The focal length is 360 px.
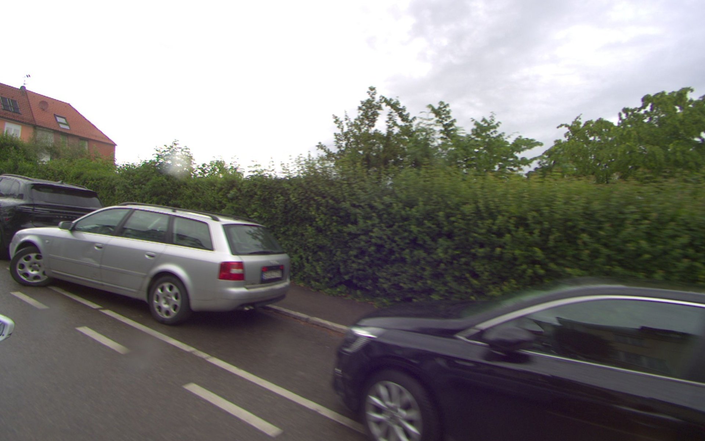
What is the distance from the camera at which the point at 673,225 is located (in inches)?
187

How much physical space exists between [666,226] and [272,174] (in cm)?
746

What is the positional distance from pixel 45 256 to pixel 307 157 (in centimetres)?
528

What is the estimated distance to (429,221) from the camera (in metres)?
6.62

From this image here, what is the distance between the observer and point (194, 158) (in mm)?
12441

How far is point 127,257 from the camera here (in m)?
4.87

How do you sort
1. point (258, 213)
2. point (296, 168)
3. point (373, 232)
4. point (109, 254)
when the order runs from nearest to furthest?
1. point (109, 254)
2. point (373, 232)
3. point (296, 168)
4. point (258, 213)

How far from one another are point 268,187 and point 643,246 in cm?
736

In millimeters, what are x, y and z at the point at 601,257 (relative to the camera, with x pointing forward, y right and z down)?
(5303, 3616, 386)

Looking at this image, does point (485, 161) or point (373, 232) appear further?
point (485, 161)

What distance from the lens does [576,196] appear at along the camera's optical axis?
555 cm

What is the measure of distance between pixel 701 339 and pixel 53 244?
712 centimetres

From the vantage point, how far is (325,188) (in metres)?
7.95

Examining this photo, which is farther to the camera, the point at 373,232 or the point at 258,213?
the point at 258,213

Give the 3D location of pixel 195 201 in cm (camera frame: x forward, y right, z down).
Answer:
(1039, -455, -80)

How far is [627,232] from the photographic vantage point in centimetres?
511

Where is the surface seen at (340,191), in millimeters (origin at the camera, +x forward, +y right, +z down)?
(7677, -287, -788)

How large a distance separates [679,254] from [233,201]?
8.94 metres

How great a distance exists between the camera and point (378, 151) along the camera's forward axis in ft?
29.6

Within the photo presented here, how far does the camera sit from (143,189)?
11145mm

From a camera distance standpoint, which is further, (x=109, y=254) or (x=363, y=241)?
(x=363, y=241)

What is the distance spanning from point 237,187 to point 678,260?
29.5 ft

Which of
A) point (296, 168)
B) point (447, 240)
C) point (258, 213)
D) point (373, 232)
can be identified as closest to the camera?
point (447, 240)
